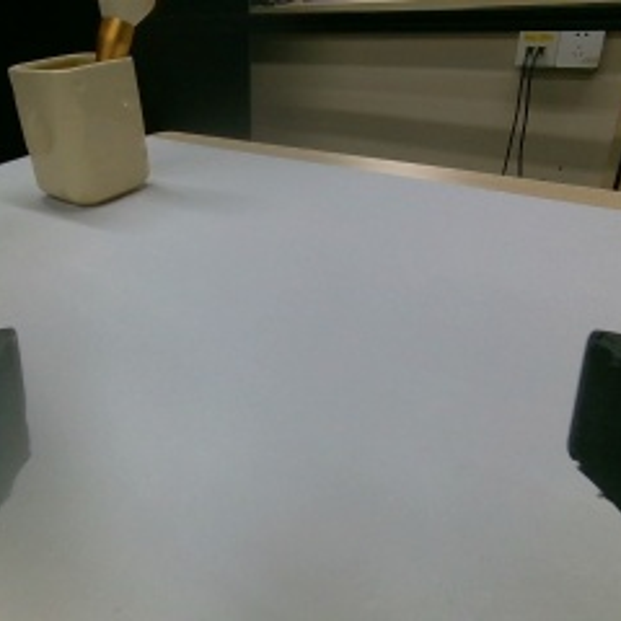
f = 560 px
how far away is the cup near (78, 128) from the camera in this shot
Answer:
Maybe 0.433 m.
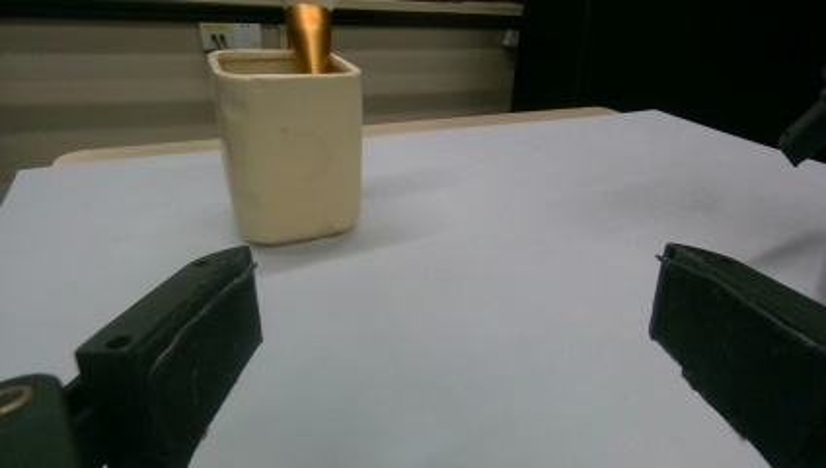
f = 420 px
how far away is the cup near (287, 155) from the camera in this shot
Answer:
Maybe 0.246 m.
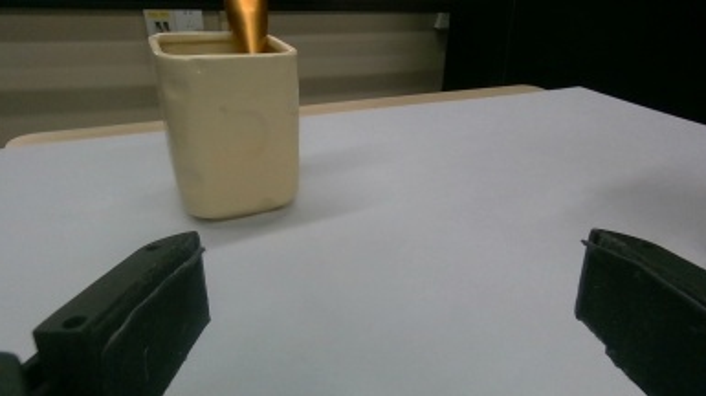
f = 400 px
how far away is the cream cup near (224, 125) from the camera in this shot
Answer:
Maybe 0.237 m.
